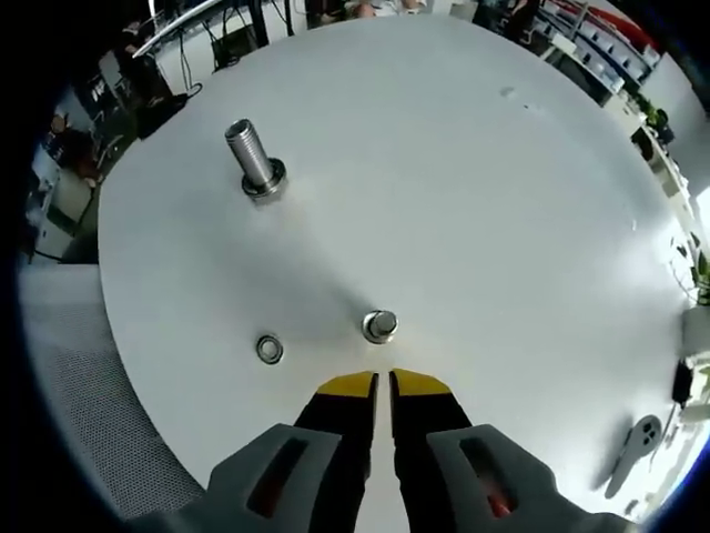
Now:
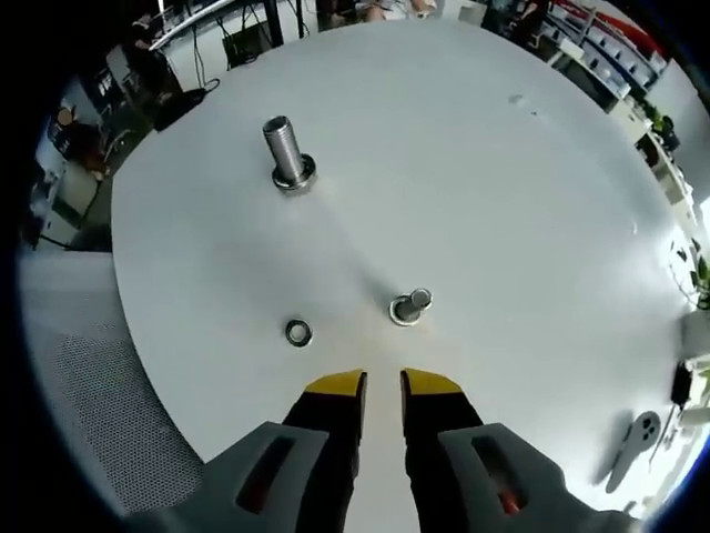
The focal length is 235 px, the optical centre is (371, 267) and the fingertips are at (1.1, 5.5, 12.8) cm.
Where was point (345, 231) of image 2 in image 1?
[318, 239]
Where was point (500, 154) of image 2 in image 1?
[491, 150]
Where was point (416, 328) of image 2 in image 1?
[391, 342]
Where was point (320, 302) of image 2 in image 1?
[292, 316]
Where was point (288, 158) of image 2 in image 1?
[255, 163]
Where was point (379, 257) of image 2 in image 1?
[354, 266]
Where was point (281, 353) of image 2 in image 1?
[254, 370]
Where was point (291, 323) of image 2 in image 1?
[262, 339]
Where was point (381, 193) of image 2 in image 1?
[357, 196]
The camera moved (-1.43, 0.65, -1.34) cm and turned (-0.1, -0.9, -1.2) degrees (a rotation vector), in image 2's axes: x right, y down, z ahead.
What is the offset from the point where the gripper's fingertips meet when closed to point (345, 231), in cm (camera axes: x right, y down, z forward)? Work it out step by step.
Same point in image 1: (318, 239)
Lens distortion: small
Corrected for the turn = (318, 239) rotated by (0.1, 0.9, 1.2) degrees = (322, 238)
Disparity in x = 322 − 345 = -23 px
Pixels from centre = 322 − 371 = -49 px
Depth = (focal length × move right − pixels from centre × move ahead) / disparity = (235 × (-1.43) − (-49) × (-1.34)) / (-23) = (-336.05 − 65.66) / (-23) = -401.71 / (-23) = 17.5 cm
Right of the camera = (x − centre x) × depth / focal length = (345 − 371) × 17.5 / 235 = -1.9 cm
Down from the camera = (y − centre y) × depth / focal length = (231 − 267) × 17.5 / 235 = -2.7 cm
From the fingertips = (right, down, depth) − fingertips = (-1.9, -2.7, 17.5) − (1.1, 5.5, 12.8) = (-3.0, -8.2, 4.7) cm
Is that point where the fingertips would close? no
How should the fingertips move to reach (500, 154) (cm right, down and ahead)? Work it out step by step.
Same point in image 1: (491, 150)
Lens distortion: too large to triangulate
Depth by eye ≈ 20.3 cm
Right of the camera ≈ 13.8 cm
Down from the camera ≈ -12.1 cm
From the fingertips = (right, down, depth) − fingertips = (13.8, -12.1, 20.3) − (1.1, 5.5, 12.8) = (12.7, -17.6, 7.5) cm
Is that point where the fingertips would close? no
